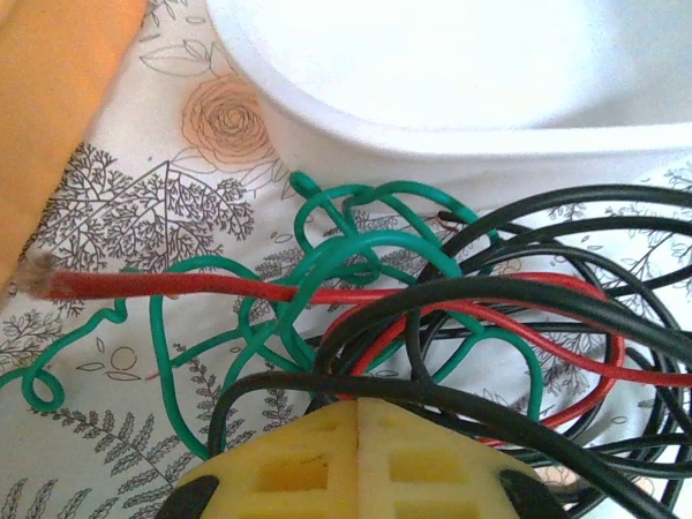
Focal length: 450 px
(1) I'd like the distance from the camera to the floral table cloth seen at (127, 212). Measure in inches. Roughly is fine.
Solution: 6 inches
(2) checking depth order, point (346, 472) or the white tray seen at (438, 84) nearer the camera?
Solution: Point (346, 472)
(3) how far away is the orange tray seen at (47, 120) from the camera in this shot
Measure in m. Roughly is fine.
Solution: 0.13 meters
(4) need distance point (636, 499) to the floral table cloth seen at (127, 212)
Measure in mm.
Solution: 152 millimeters
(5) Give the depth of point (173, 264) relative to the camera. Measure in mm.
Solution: 145 millimeters
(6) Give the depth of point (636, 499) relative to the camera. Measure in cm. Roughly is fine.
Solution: 6 centimeters
